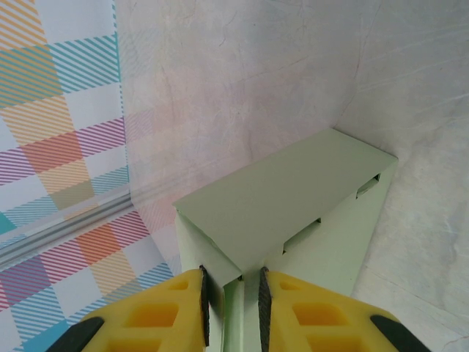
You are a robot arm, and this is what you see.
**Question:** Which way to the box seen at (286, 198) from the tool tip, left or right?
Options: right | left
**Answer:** right

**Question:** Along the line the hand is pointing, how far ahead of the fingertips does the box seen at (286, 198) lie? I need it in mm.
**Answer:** 27 mm.

